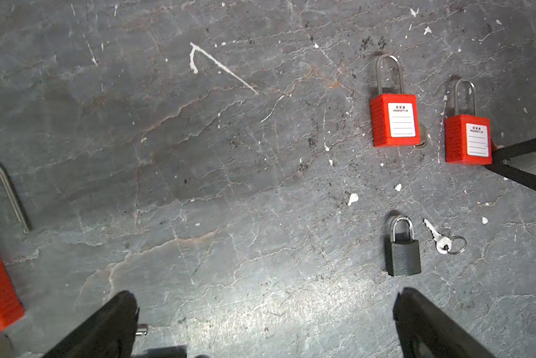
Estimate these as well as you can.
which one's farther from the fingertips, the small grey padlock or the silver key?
The silver key.
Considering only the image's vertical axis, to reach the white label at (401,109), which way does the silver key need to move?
Up.
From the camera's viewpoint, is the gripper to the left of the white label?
Yes.
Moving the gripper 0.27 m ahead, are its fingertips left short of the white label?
No.
